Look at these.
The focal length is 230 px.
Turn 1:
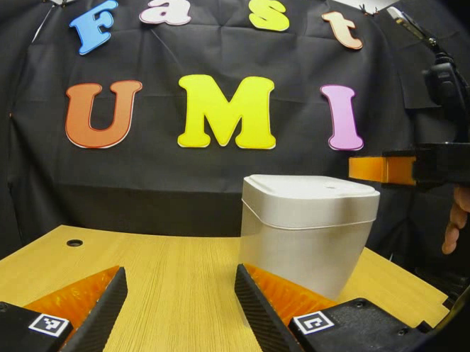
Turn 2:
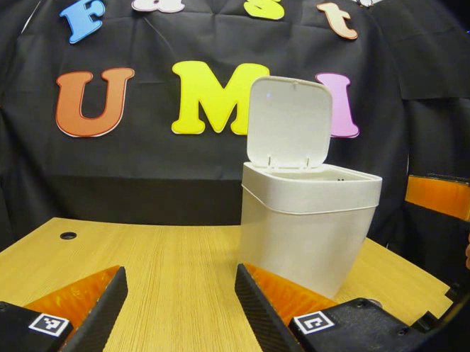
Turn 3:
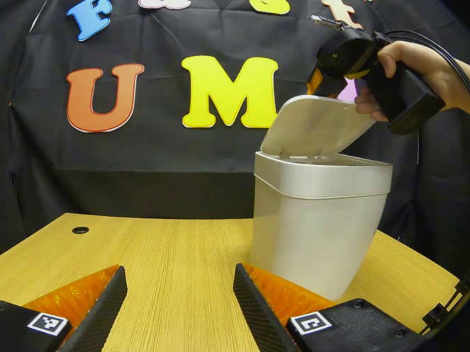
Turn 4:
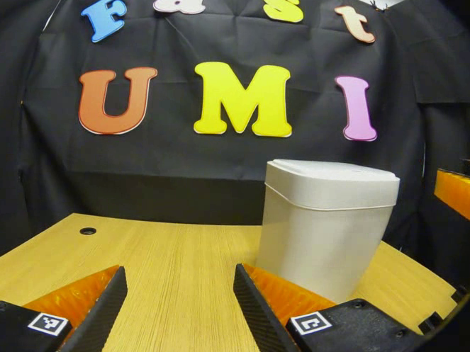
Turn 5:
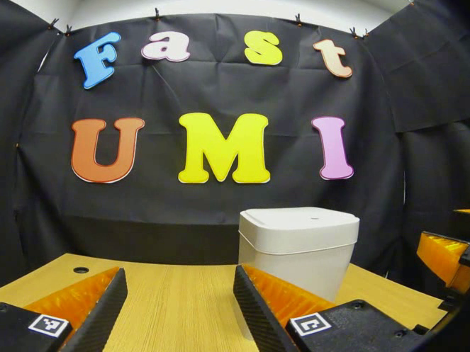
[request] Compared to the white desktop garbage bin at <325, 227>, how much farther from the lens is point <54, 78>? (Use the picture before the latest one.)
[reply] 29.4 cm
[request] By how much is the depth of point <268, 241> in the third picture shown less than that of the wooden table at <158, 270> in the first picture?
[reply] 14.3 cm
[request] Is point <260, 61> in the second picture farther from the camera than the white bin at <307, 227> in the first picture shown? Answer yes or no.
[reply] yes
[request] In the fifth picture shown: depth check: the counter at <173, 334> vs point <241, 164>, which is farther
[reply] point <241, 164>
